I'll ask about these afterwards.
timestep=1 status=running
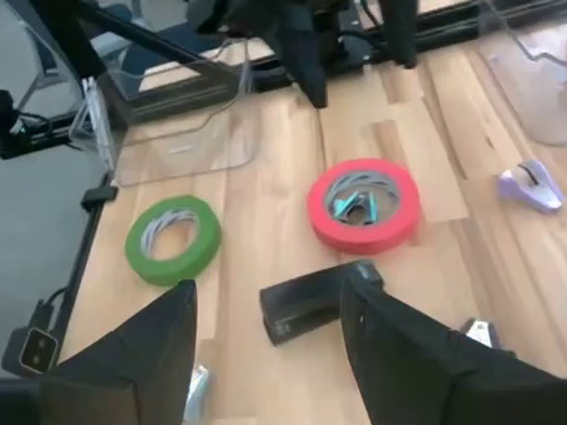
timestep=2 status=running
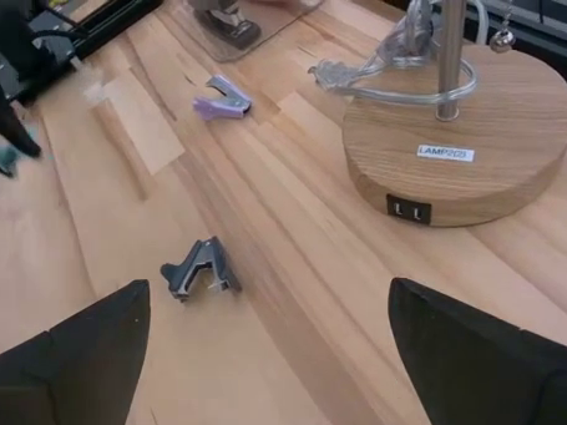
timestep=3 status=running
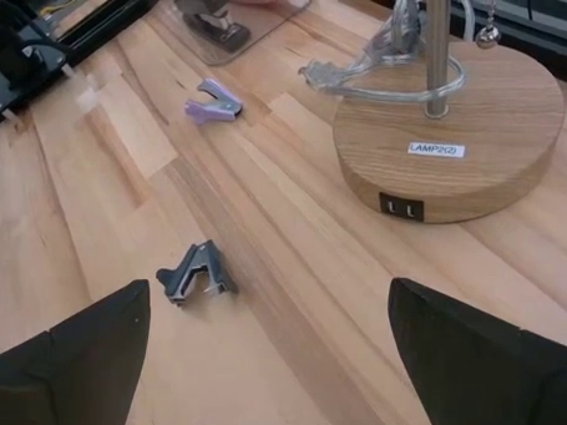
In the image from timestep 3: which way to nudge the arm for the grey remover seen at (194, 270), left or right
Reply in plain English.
Left, no doubt.
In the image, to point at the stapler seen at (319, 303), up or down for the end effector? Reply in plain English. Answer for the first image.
Nudge it down.
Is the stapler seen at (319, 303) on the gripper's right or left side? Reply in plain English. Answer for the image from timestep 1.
Right.
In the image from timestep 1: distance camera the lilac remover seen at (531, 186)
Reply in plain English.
The lilac remover seen at (531, 186) sits about 15.7 in away.
